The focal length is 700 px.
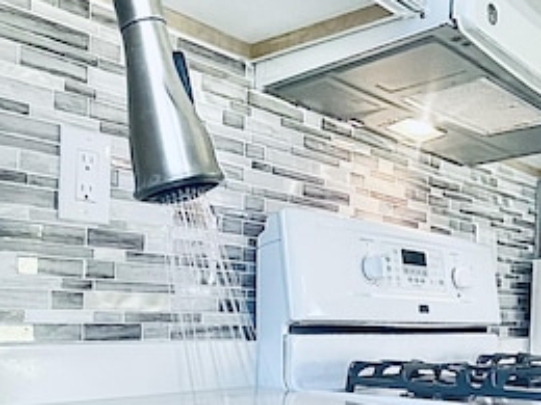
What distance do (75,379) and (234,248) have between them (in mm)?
350

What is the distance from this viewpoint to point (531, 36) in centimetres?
113

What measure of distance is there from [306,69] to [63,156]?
1.35 feet

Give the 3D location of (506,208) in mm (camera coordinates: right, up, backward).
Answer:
(623, -21, -1854)

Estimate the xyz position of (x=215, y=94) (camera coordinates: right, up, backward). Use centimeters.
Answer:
(-8, 16, -112)

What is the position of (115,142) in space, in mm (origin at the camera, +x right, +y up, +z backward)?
(-207, 77, -961)

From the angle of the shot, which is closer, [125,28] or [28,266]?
[125,28]

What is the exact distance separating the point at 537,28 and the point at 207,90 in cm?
53

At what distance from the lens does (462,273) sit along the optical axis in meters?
1.35

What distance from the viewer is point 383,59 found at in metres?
1.08

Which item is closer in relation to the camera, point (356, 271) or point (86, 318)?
point (86, 318)

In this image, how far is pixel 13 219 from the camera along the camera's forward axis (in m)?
0.84

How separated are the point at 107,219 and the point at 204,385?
11.2 inches

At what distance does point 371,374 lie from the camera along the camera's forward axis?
100 cm

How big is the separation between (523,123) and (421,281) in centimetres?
40

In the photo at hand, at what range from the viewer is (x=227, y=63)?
114 centimetres

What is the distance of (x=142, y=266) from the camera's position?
38.3 inches

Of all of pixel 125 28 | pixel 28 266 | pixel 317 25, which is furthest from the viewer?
pixel 317 25

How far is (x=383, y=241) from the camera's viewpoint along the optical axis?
3.91 feet

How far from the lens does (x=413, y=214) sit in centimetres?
152

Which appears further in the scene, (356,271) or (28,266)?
(356,271)

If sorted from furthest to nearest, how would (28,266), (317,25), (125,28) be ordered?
(317,25) → (28,266) → (125,28)

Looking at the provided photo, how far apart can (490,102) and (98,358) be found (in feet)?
2.69
